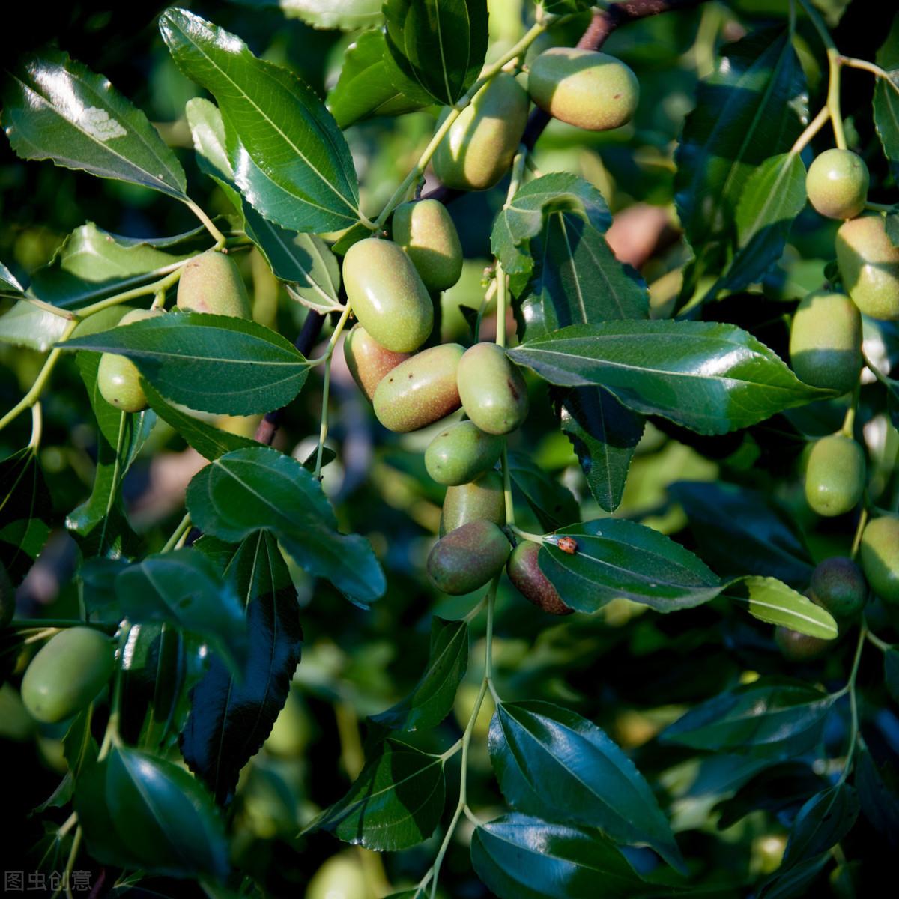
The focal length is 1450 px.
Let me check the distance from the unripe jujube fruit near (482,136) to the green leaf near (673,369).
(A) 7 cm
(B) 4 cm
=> A
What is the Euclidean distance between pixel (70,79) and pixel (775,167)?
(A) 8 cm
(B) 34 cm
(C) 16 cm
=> C
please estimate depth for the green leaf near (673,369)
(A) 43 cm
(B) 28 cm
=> B
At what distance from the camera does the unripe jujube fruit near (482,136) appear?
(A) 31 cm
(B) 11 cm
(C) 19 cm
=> A
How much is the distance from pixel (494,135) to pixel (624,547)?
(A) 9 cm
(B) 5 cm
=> A
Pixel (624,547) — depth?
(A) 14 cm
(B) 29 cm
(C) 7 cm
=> B
